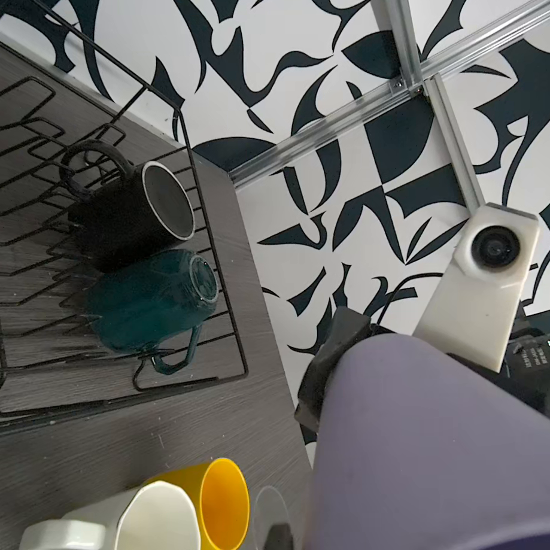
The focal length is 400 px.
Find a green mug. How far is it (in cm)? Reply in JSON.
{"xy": [155, 299], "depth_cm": 37.5}
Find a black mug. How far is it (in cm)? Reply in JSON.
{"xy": [136, 217], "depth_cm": 38.8}
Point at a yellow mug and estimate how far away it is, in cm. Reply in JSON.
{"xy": [196, 479], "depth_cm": 38.7}
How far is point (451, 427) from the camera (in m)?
0.09
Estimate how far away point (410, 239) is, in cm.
83.8
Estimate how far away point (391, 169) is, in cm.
85.4
